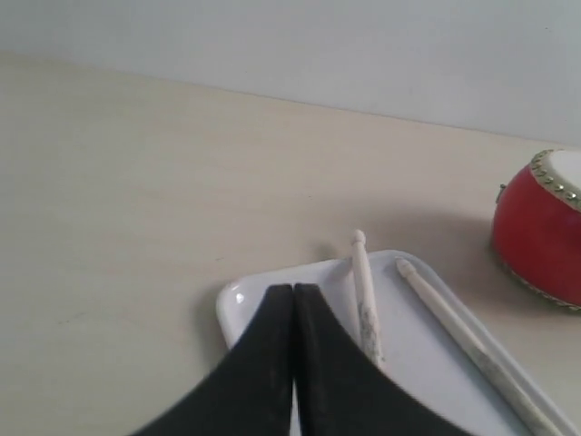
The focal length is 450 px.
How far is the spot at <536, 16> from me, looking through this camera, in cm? The spot at <536, 16> sits about 60.2 cm away.
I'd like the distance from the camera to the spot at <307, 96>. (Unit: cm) Somewhere near 67.3 cm.
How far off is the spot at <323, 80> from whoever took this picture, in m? I'd estimate 0.657 m.
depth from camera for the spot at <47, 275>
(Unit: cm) About 33.0 cm.
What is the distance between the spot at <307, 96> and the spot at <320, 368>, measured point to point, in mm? Estimated: 623 mm.
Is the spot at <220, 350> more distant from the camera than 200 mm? Yes
